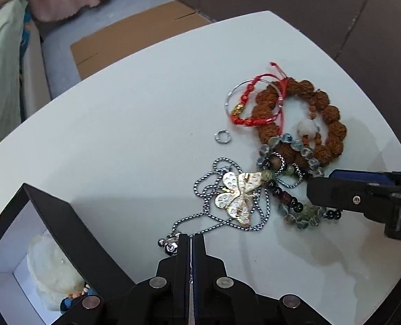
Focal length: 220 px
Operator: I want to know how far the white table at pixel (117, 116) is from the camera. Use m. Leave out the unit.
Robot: 0.186
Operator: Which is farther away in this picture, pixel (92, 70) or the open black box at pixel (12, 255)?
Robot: pixel (92, 70)
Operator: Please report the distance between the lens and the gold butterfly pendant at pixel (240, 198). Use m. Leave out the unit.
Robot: 0.157
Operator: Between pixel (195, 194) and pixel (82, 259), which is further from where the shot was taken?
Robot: pixel (195, 194)
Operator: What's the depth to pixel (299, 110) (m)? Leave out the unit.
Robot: 0.186
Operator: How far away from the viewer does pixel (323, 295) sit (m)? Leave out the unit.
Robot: 0.125
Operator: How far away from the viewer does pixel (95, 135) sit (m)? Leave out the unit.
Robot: 0.179
